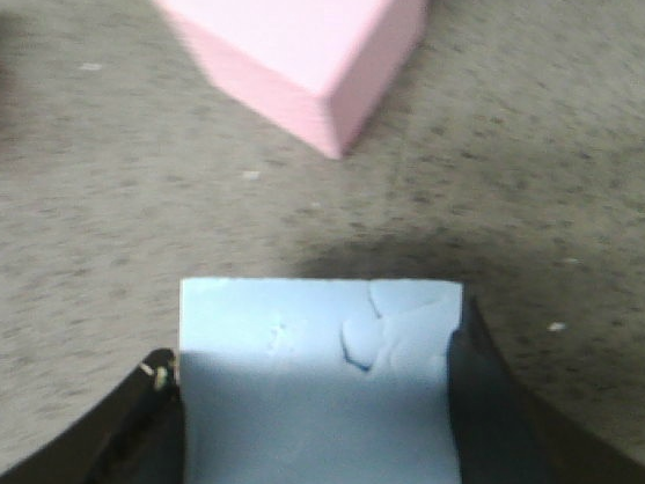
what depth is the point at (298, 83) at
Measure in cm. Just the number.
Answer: 16.3
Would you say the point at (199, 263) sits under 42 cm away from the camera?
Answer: Yes.
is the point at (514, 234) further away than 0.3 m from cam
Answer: No.
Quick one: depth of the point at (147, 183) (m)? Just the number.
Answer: 0.226
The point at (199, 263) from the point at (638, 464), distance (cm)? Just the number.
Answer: 17.0
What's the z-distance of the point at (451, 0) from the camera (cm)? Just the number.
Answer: 22.4
